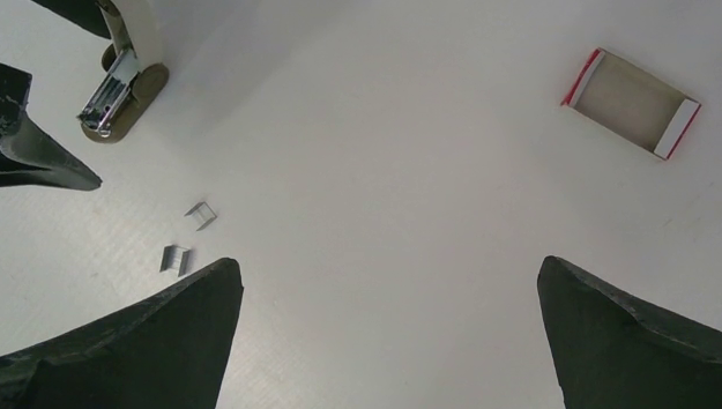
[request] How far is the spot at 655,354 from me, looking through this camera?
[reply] About 3.2 inches.
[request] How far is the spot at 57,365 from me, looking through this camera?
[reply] About 3.0 inches.
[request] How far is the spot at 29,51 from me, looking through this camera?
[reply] About 12.9 inches.
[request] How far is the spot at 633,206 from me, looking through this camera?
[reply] About 11.1 inches.
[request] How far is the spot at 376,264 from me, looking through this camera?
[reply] About 11.9 inches.
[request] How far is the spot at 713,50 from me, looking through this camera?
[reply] About 10.7 inches.
